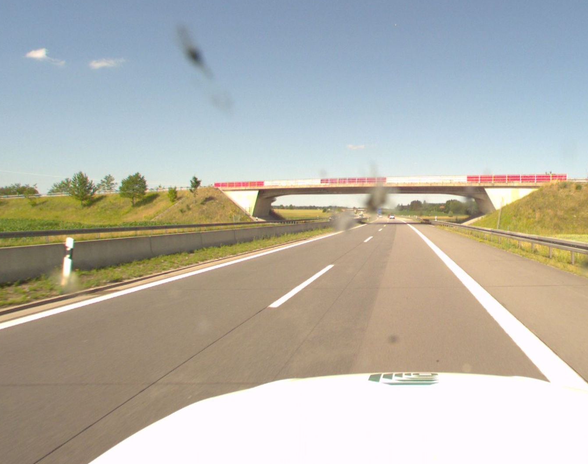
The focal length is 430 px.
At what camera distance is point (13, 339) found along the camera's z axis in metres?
6.58

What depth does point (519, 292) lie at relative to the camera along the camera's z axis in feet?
24.3

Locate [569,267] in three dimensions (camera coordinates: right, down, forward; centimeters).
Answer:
(728, 99, 1002)

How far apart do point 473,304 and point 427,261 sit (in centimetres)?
689

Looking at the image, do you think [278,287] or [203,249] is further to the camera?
[203,249]

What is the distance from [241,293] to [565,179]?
166 ft

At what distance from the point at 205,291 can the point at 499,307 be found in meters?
5.92

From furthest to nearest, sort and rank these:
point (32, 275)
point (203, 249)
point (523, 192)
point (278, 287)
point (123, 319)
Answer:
point (523, 192), point (203, 249), point (32, 275), point (278, 287), point (123, 319)

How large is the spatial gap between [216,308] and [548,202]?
46554mm

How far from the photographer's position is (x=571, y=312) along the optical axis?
5.69m

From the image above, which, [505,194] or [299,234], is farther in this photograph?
[505,194]

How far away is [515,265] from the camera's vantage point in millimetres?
11185

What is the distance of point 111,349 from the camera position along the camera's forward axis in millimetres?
5728

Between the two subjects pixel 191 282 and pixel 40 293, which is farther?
pixel 191 282

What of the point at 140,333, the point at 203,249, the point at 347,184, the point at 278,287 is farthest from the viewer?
the point at 347,184

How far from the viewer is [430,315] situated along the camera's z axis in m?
6.12

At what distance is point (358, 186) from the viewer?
6966 centimetres

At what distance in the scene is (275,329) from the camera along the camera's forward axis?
237 inches

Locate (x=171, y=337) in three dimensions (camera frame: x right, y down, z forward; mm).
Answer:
(-1464, 1326, 6090)

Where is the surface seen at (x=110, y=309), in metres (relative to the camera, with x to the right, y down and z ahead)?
(-2.90, 1.26, 8.16)

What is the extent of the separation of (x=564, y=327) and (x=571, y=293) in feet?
8.60

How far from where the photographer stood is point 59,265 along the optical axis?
39.1 ft

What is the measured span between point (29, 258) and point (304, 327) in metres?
7.82
